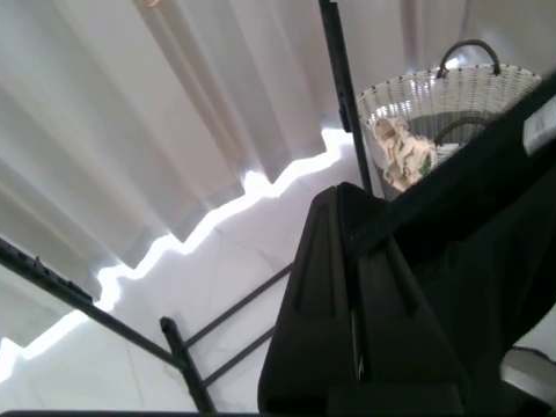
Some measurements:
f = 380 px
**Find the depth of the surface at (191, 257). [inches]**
Roughly 53 in.

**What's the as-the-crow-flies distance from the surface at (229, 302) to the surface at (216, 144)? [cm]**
Roughly 51 cm.

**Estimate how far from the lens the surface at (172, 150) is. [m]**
Roughly 1.12 m.

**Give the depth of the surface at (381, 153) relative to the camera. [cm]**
Roughly 79 cm.

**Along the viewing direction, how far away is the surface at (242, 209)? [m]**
Roughly 1.38 m.

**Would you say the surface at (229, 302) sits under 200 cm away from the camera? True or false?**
True.

